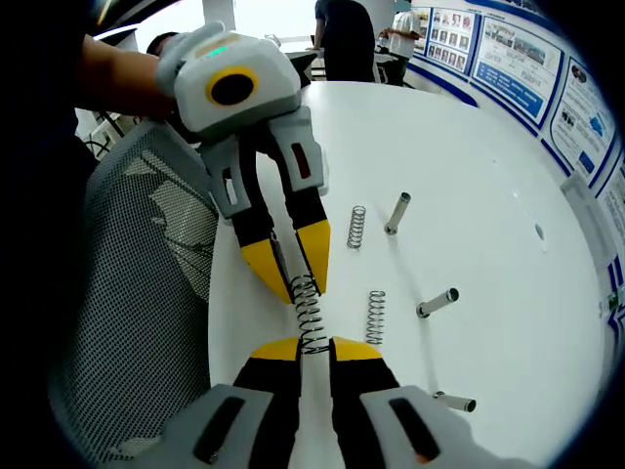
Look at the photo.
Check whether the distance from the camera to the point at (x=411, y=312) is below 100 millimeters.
no
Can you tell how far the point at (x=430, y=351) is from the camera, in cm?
roughly 16.2 centimeters
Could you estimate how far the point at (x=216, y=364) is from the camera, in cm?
roughly 15.9 centimeters
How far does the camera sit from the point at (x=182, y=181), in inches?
roughly 9.0 inches
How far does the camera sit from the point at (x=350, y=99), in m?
roughly 0.463 meters
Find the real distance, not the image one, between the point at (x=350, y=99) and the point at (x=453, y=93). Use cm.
roughly 278.9 centimeters
